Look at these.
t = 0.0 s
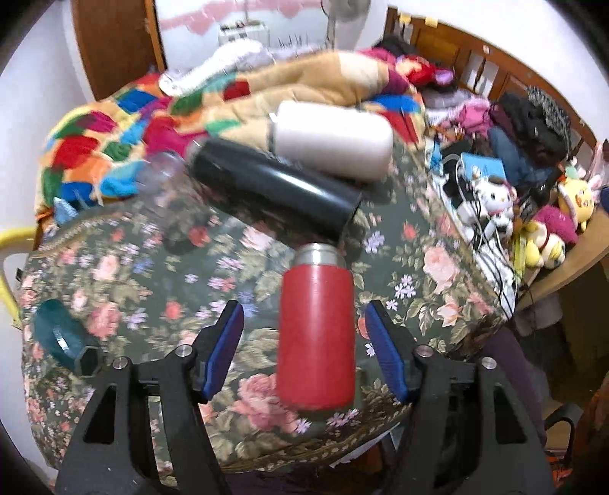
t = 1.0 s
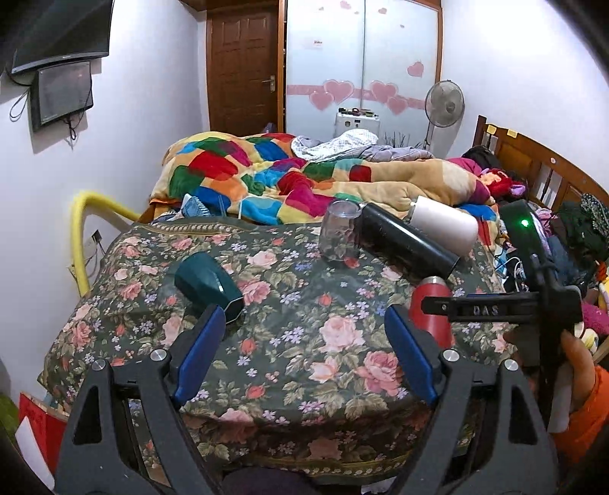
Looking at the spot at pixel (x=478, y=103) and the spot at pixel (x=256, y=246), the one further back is the spot at pixel (x=478, y=103).
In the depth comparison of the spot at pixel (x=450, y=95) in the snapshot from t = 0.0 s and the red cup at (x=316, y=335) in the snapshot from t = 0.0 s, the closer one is the red cup at (x=316, y=335) in the snapshot from t = 0.0 s.
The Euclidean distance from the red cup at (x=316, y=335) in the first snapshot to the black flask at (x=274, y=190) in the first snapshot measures 134 millimeters.
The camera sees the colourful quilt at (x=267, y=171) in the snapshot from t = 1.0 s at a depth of 897 millimeters.
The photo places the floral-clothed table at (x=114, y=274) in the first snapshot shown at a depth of 221 millimeters.
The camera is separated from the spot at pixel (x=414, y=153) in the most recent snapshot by 851 millimeters.
